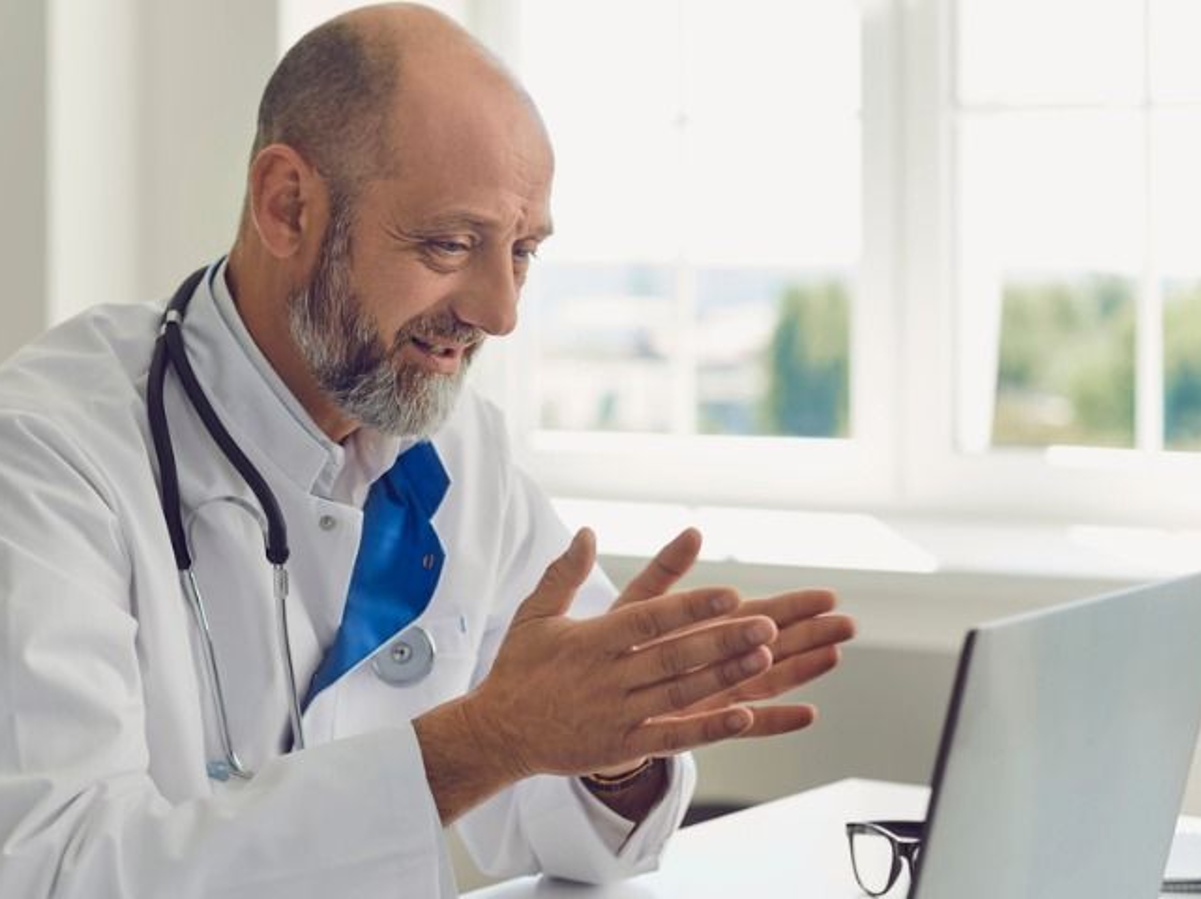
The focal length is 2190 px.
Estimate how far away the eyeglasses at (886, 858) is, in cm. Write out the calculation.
Edges: (845, 837), (925, 837)
Real size ≈ 5.8 cm
Size in the image = 925 - 845 = 80 px
Depth = focal length × real size / size in the image = 2190 × 5.8 / 80 = 158.8 cm
